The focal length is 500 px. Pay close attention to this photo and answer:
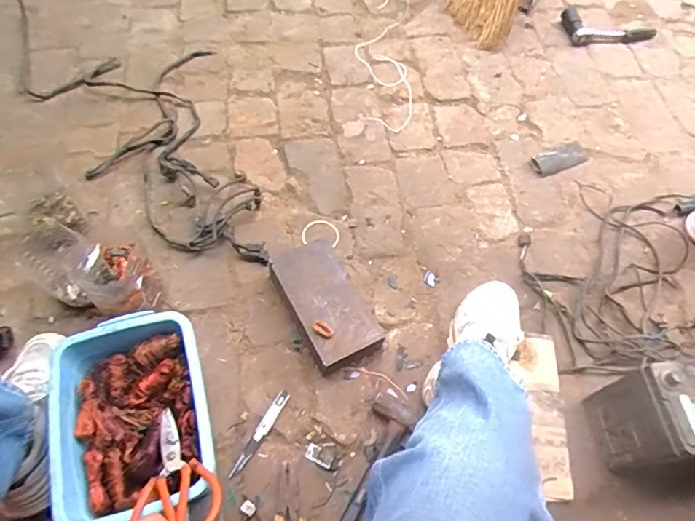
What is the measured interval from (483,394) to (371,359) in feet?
1.27

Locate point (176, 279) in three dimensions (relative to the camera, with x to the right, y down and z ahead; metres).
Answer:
(-0.329, 0.037, 0.977)

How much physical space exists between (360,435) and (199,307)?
0.38 metres

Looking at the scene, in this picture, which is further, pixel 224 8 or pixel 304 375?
pixel 224 8

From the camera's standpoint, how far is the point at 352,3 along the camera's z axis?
4.343 ft

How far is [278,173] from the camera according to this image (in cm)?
109.0

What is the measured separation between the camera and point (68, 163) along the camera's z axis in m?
1.06

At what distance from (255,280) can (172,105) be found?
0.48 metres

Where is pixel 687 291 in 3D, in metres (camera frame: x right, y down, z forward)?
(0.656, 0.060, 0.966)

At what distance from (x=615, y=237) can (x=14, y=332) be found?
1.14m

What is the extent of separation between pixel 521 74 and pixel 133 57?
92.6 centimetres

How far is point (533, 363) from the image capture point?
899 mm

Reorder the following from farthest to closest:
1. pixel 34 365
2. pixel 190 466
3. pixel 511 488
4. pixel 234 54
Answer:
pixel 234 54 → pixel 34 365 → pixel 190 466 → pixel 511 488

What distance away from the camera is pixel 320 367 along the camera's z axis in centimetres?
89.1

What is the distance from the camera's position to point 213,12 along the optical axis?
1.28 metres

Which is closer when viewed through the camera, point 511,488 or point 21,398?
point 511,488

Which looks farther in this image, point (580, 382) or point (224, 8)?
point (224, 8)

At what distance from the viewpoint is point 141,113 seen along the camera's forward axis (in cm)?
112.9

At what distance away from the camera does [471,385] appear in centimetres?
56.0

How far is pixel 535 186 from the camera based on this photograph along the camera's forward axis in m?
1.08

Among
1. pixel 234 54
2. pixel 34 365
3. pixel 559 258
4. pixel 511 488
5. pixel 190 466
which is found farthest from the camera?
pixel 234 54

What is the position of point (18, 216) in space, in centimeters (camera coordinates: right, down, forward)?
(-66.2, -8.9, 102.2)

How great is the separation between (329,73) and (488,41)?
16.16 inches
